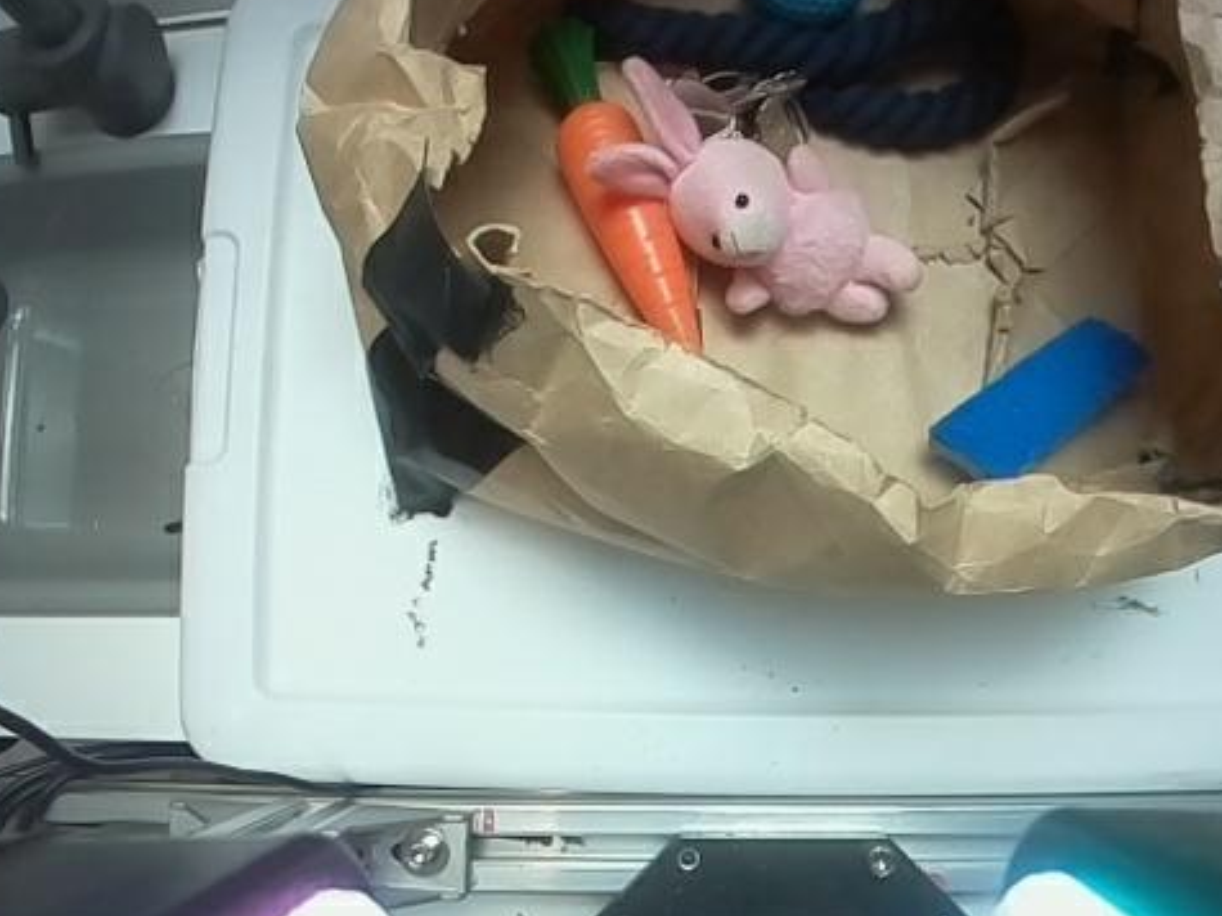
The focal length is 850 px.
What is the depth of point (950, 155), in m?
0.29
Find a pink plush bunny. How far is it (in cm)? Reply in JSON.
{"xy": [765, 217], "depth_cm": 25.1}
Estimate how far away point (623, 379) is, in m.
0.18
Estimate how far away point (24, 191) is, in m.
0.30
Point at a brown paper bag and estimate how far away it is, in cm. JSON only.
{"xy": [1135, 201], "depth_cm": 28.7}
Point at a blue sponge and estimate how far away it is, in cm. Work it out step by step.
Location: (1004, 428)
Opposite edges: (1014, 366), (1069, 437)
Span in the image = √((1069 − 1014)² + (437 − 366)²) = 90 px
Actual span ≈ 2.9 cm
Distance from the camera = focal length × actual span / span in the image = 850 × 2.9 / 90 = 27.4 cm
